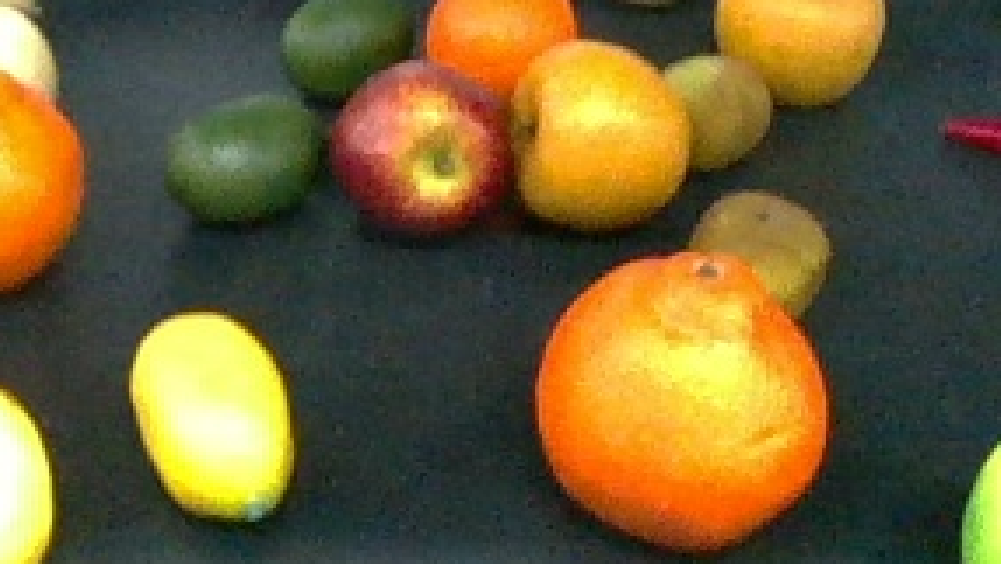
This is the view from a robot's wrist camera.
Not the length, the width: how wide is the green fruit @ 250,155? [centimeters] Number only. 8.1
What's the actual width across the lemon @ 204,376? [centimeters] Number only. 5.7
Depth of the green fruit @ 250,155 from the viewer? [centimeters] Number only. 68.2
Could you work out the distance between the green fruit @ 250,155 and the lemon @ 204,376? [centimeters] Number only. 16.7
